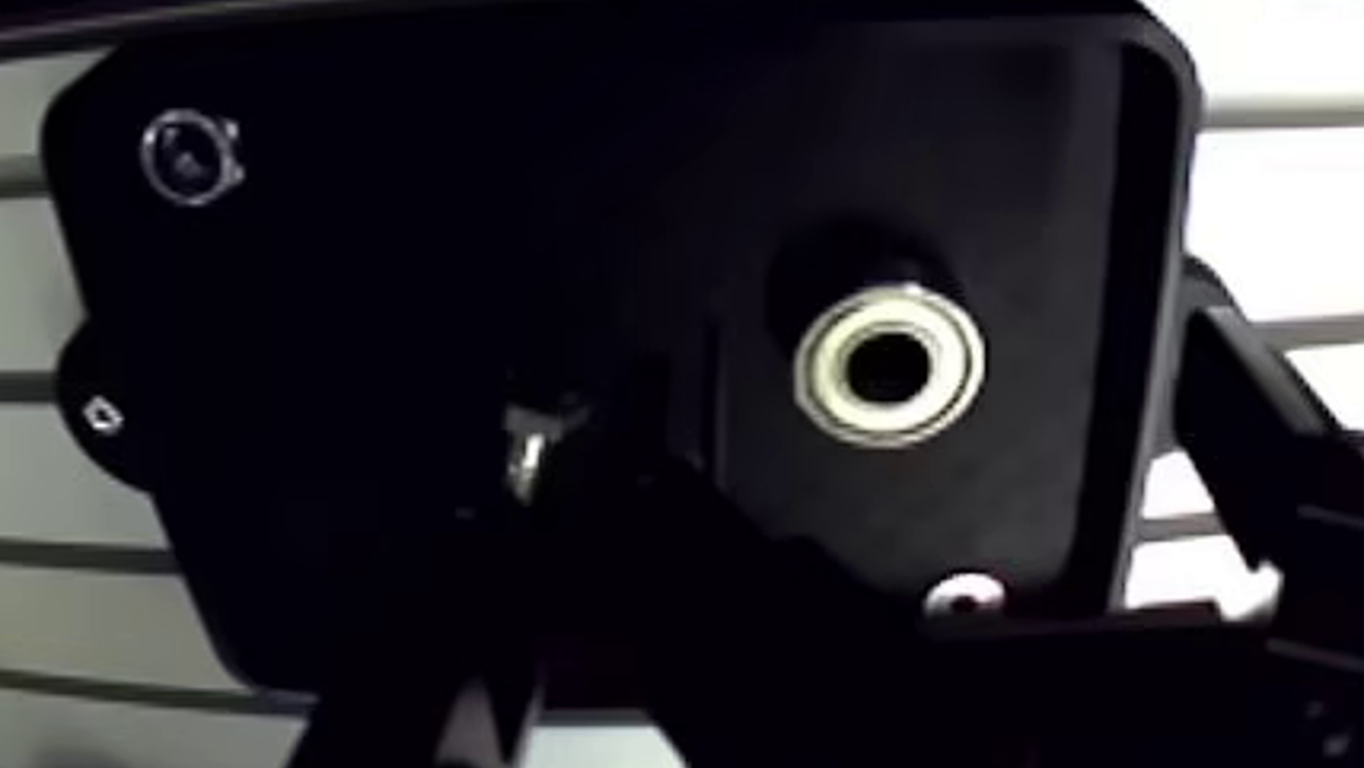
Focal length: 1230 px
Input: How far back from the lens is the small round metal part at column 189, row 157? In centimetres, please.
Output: Roughly 19.7 cm.
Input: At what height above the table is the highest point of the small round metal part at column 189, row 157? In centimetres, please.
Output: It reaches 1.7 cm.
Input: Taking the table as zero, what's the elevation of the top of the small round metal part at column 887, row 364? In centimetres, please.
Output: It reaches 1.6 cm.
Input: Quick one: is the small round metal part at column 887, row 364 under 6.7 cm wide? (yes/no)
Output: yes
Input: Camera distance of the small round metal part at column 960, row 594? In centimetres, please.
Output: 25.2 cm.
